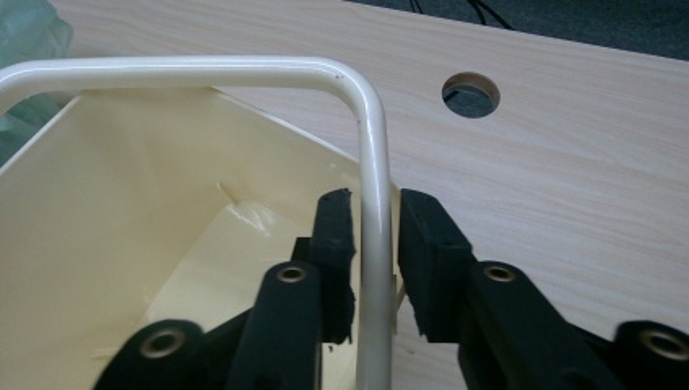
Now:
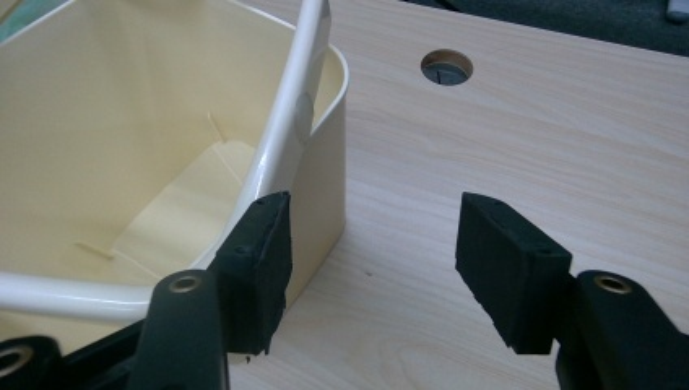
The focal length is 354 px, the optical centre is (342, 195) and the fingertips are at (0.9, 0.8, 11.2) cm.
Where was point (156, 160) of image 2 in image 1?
[166, 239]
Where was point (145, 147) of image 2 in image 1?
[153, 231]
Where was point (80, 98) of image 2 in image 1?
[76, 206]
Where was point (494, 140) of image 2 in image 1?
[530, 183]
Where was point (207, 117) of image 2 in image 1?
[216, 187]
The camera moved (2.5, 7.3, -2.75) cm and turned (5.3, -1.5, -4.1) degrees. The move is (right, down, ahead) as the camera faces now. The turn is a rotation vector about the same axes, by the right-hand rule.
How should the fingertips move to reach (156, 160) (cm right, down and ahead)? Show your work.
Match in image 1: (166, 239)
Lens distortion: small
With the camera's turn undone = (166, 239) rotated by (-5.3, 1.5, 4.1) degrees = (171, 259)
Disparity in y = 259 - 160 = 99 px
Pixels from centre = 259 - 195 = 64 px
Depth = (focal length × move down - pixels from centre × move ahead) / disparity = (354 × 7.3 - 64 × (-2.75)) / 99 = (2584.2 - (-176)) / 99 = 2760.2 / 99 = 27.9 cm
Right of the camera = (x - centre x) × depth / focal length = (156 - 342) × 27.9 / 354 = -14.7 cm
Down from the camera = (y - centre y) × depth / focal length = (160 - 195) × 27.9 / 354 = -2.8 cm
From the fingertips = (right, down, depth) - fingertips = (-14.7, -2.8, 27.9) - (0.9, 0.8, 11.2) = (-15.6, -3.6, 16.7) cm
Is that point where the fingertips would close? no
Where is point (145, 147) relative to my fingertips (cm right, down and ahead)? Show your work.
Match in image 1: (153, 231)
Lens distortion: small
With the camera's turn undone = (153, 231) rotated by (-5.3, 1.5, 4.1) degrees = (159, 250)
Disparity in y = 250 - 147 = 103 px
Pixels from centre = 250 - 195 = 55 px
Depth = (focal length × move down - pixels from centre × move ahead) / disparity = (354 × 7.3 - 55 × (-2.75)) / 103 = (2584.2 - (-151.25)) / 103 = 2735.45 / 103 = 26.6 cm
Right of the camera ≈ -15.0 cm
Down from the camera ≈ -3.7 cm
From the fingertips = (right, down, depth) - fingertips = (-15.0, -3.7, 26.6) - (0.9, 0.8, 11.2) = (-15.9, -4.5, 15.4) cm
Is that point where the fingertips would close? no
